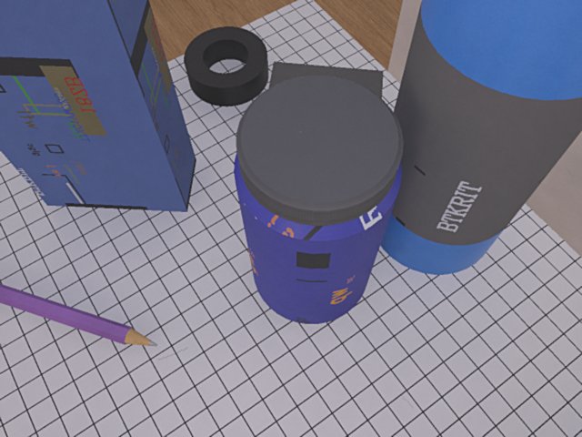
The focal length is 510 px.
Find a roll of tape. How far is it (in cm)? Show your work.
Pixel: (226, 49)
Edge pixels: (185, 69), (268, 63)
Size in the image = √((268 − 185)² + (69 − 63)²) = 83 px
Real size ≈ 5.6 cm
Distance = focal length × real size ÷ size in the image = 510 × 5.6 ÷ 83 = 34.4 cm
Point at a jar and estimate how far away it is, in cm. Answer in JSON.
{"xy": [316, 192], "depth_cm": 17.4}
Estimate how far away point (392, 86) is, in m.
0.367
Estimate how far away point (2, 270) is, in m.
0.302
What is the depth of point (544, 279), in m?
0.297
